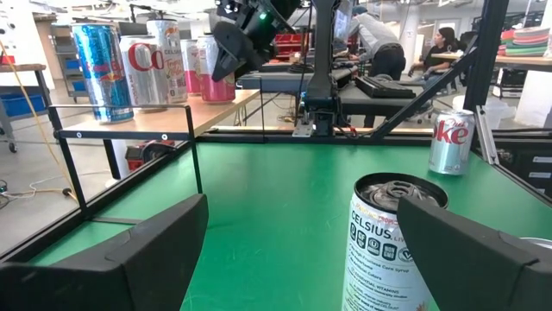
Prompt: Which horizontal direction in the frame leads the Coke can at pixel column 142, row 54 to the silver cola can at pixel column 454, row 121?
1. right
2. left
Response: 1

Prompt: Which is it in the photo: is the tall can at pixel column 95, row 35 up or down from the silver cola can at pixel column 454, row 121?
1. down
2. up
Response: 2

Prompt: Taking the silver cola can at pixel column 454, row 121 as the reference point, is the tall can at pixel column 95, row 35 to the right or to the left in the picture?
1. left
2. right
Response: 1

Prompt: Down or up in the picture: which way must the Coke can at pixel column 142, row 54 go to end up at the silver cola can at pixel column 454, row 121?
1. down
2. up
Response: 1

